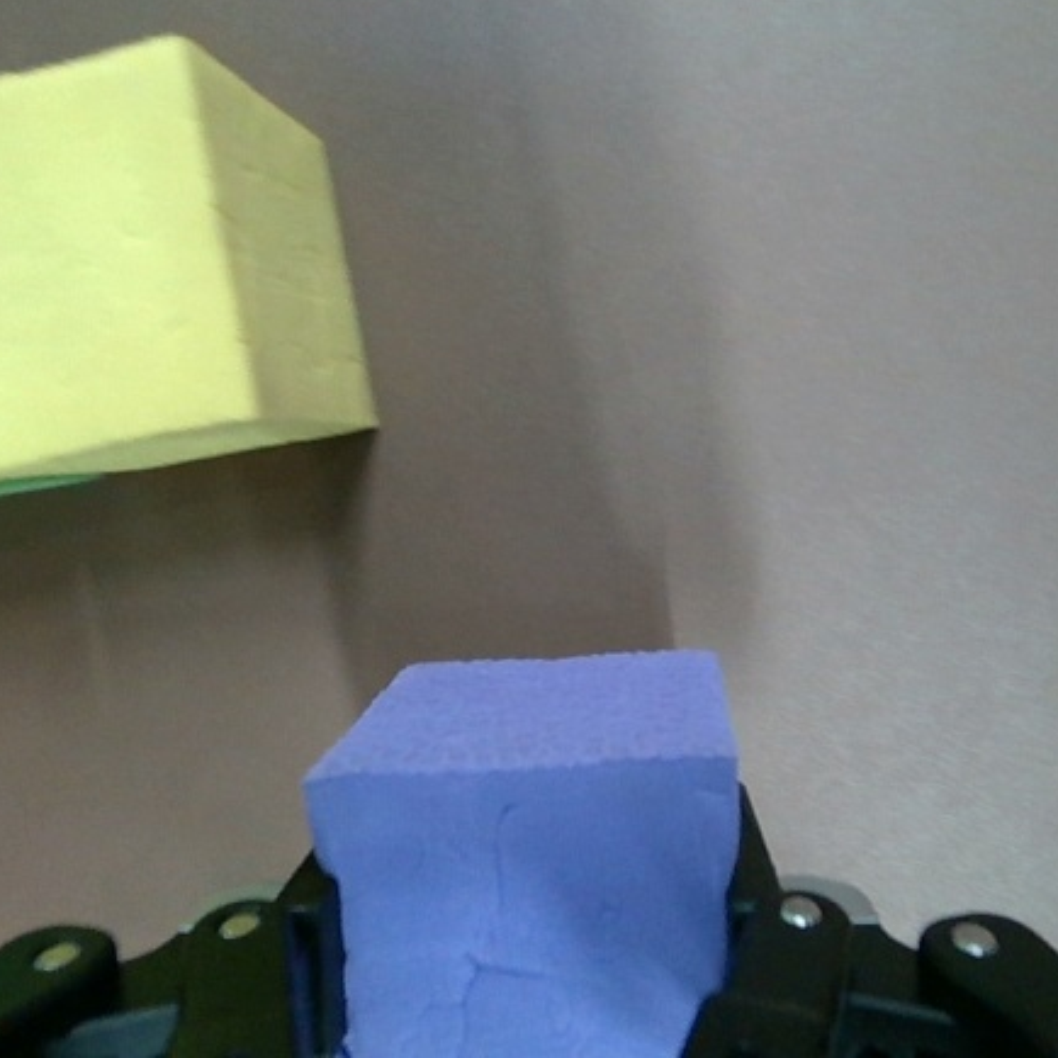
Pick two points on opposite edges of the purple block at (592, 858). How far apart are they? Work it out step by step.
Actual size ≈ 5.3 cm
Edge pixels: (331, 872), (734, 851)
Size in the image = √((734 − 331)² + (872 − 851)²) = 404 px
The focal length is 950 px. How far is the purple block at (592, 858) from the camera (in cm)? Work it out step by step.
Distance = focal length × actual size ÷ size in the image = 950 × 5.3 ÷ 404 = 12.5 cm
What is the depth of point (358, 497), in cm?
21.3
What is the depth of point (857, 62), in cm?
20.0
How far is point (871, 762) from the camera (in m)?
0.208
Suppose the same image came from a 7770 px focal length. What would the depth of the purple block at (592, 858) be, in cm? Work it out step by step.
Distance = focal length × actual size ÷ size in the image = 7770 × 5.3 ÷ 404 = 101.9 cm
